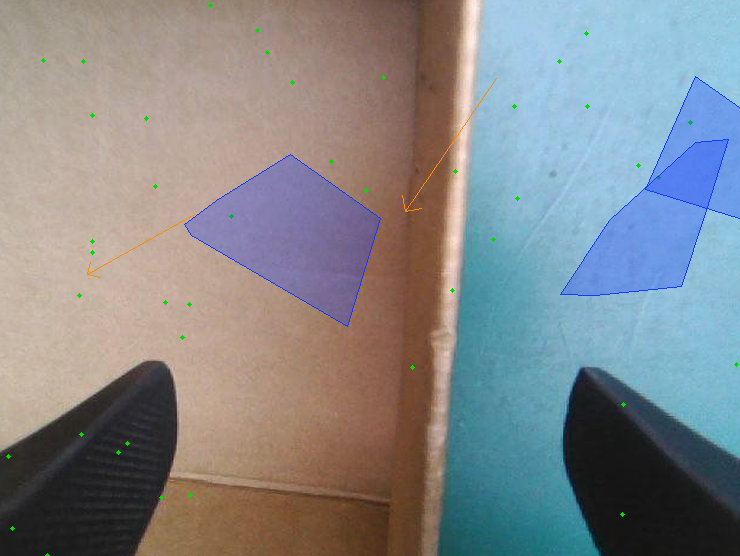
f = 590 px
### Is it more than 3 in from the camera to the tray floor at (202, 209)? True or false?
true

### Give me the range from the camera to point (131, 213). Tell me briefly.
Along the camera's viewing axis, point (131, 213) is 8.2 in out.

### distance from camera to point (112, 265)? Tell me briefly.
The distance between the lens and point (112, 265) is 8.4 in.

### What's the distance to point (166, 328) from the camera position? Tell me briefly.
The camera's distance to point (166, 328) comes out to 8.5 in.

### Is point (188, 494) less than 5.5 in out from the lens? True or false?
false

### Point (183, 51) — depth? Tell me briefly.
Point (183, 51) lies at roughly 7.6 in from the camera.

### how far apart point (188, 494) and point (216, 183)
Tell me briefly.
Between point (188, 494) and point (216, 183), the distance is 4.5 in.

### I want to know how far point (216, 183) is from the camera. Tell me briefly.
Point (216, 183) appears at a camera distance of 8.0 in.

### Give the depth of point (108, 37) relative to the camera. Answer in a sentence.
Seen from the camera, point (108, 37) lies at a depth of 7.6 in.

